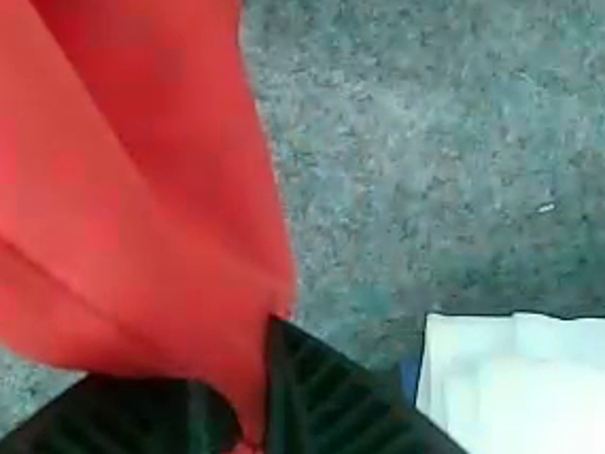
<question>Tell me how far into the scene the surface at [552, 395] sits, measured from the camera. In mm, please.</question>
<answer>I'd estimate 190 millimeters.</answer>
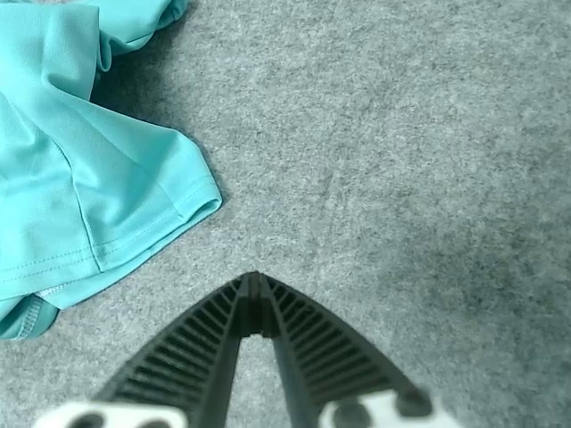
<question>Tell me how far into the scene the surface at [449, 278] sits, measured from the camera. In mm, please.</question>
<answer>I'd estimate 207 millimeters.</answer>
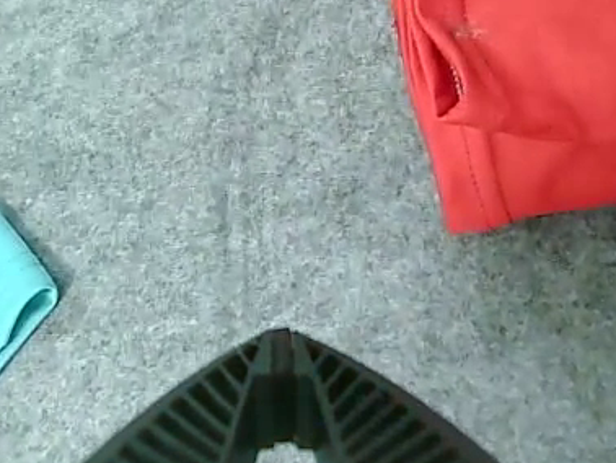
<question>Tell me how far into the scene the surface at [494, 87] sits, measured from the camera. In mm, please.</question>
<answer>I'd estimate 190 millimeters.</answer>
